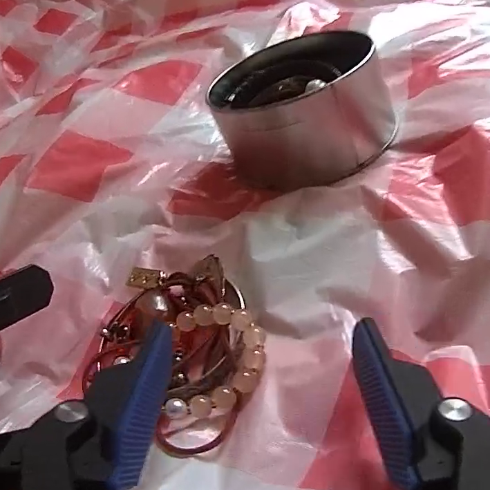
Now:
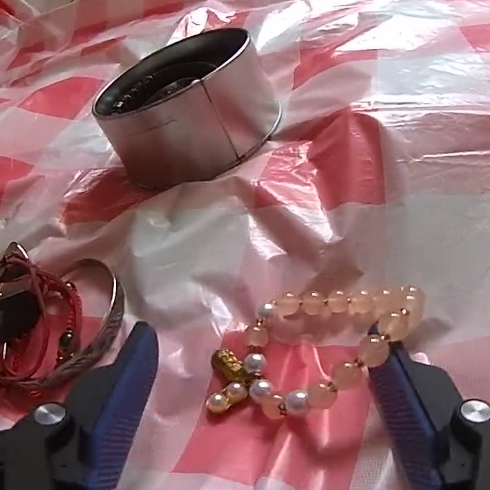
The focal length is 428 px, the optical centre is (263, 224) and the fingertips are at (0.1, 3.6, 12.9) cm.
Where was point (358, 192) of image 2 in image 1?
[488, 211]
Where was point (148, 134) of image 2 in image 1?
[269, 133]
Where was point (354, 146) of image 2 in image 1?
[482, 165]
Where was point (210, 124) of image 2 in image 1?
[334, 129]
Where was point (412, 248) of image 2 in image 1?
out of view
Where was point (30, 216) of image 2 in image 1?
[132, 203]
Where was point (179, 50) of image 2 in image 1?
[292, 48]
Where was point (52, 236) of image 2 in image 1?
[156, 223]
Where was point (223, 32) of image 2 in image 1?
[340, 35]
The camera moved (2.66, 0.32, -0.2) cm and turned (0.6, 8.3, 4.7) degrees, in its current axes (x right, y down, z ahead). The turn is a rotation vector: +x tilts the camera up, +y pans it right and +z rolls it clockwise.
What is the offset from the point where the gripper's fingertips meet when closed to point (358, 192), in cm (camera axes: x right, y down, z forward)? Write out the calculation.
Match in image 1: (488, 211)
Lens distortion: too large to triangulate
Depth by eye: about 15.9 cm
Right of the camera = (x - centre x) * depth / focal length = (358 - 263) * 15.9 / 428 = 3.5 cm
Down from the camera = (y - centre y) * depth / focal length = (192 - 224) * 15.9 / 428 = -1.2 cm
Offset = (right, down, depth) - fingertips = (3.5, -1.2, 15.9) - (0.1, 3.6, 12.9) = (3.4, -4.8, 3.0) cm
Between the fingers? no
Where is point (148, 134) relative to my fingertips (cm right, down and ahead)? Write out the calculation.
Match in image 1: (269, 133)
Lens distortion: too large to triangulate
Depth by eye: about 19.4 cm
Right of the camera: about -5.4 cm
Down from the camera: about -4.3 cm
Offset = (right, down, depth) - fingertips = (-5.4, -4.3, 19.4) - (0.1, 3.6, 12.9) = (-5.5, -7.9, 6.5) cm
Between the fingers? no
